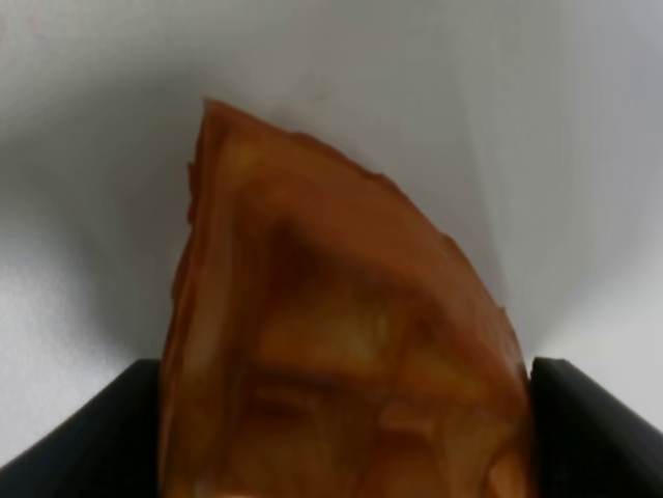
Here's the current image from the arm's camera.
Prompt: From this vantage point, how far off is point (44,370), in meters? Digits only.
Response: 0.117

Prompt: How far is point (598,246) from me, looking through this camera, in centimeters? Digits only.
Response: 13.2

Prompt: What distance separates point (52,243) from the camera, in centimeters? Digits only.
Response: 10.9

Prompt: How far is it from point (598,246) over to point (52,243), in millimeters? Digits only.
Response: 107

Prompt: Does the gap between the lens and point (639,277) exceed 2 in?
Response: Yes

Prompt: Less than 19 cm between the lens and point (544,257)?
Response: Yes

